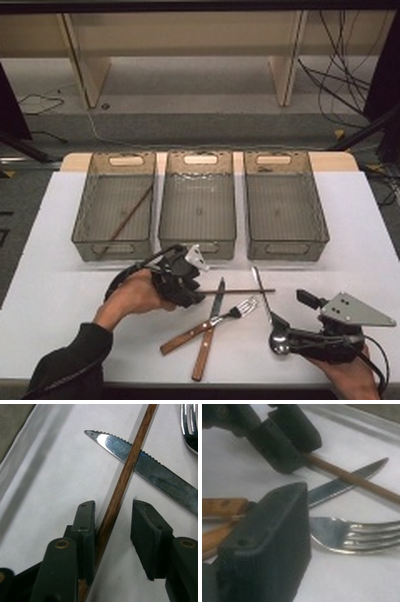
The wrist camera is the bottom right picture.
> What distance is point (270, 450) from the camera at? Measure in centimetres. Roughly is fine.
From where the picture was taken, point (270, 450) is about 24 cm away.
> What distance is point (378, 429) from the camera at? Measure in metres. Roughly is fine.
The distance between the lens and point (378, 429) is 0.28 m.
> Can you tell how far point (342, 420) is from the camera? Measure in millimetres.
Point (342, 420) is at a depth of 304 mm.
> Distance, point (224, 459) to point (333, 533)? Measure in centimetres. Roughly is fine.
The actual distance between point (224, 459) and point (333, 533) is close to 13 cm.
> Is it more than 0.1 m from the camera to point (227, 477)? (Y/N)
Y.
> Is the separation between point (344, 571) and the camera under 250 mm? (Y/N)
Y.
